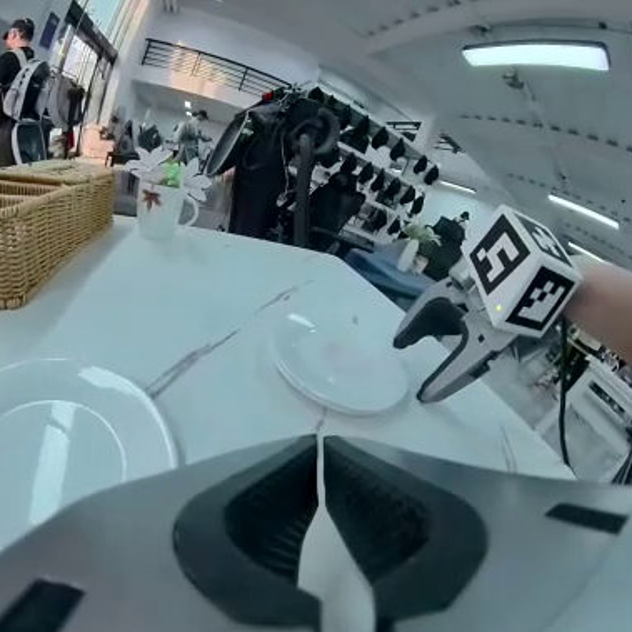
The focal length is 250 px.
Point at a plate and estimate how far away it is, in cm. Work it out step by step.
Pixel: (349, 371)
Edge pixels: (272, 334), (404, 395)
Size in pixels = √((404 - 272)² + (395 - 334)²) = 145 px
Actual size ≈ 15.3 cm
Distance from the camera = focal length · actual size / size in pixels = 250 · 15.3 / 145 = 26.4 cm
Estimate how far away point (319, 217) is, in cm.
216.5
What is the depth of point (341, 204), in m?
2.084
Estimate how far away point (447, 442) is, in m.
0.215
